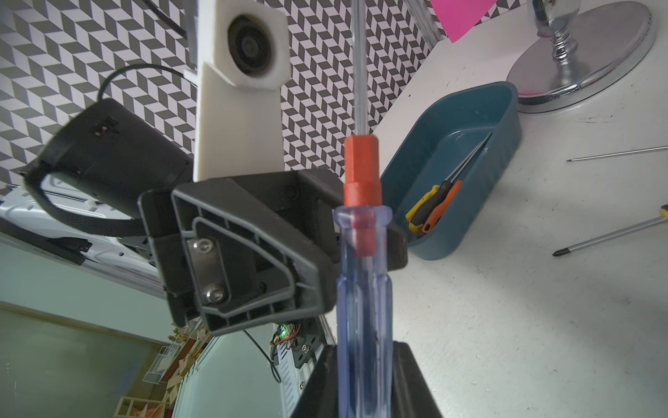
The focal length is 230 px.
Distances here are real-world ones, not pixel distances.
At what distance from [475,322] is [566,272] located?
3.49 inches

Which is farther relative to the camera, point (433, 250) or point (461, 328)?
point (433, 250)

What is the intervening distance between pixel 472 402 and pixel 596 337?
107 mm

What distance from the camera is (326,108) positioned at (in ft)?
1.97

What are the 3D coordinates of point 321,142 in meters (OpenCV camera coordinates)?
(-0.074, -0.186, 0.618)

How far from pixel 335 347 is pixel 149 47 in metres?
0.63

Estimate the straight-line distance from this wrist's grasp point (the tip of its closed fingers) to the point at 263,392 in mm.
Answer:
412

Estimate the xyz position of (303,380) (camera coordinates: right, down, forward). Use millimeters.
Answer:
(-71, 228, 349)

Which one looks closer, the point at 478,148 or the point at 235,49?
the point at 235,49

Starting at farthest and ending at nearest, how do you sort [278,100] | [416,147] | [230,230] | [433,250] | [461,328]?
[416,147]
[433,250]
[461,328]
[278,100]
[230,230]

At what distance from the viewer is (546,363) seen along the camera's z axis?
185 millimetres

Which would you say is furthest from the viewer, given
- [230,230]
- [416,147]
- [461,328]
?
[416,147]

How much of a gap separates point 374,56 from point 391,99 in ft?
0.36

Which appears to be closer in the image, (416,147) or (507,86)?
(507,86)

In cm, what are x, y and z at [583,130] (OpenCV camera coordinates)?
(25.5, -9.0, 25.5)

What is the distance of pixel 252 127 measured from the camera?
0.12 metres

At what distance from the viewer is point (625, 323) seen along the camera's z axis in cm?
16.7

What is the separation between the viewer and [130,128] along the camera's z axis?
15.0 cm

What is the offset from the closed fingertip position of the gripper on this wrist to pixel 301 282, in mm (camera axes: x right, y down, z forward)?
(-17, -31, -18)

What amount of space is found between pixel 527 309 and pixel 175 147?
31.8 cm

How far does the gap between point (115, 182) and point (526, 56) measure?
19.39 inches

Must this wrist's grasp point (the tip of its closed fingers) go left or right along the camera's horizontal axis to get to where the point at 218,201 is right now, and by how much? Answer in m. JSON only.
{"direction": "left", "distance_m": 0.052}

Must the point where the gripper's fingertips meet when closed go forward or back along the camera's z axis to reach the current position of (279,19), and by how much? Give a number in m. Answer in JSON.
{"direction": "forward", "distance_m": 0.022}

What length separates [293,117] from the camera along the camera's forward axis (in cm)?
57.3

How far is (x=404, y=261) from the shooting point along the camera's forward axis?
10.8cm

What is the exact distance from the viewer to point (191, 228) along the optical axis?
103 millimetres

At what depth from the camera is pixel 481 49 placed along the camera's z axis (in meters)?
0.47
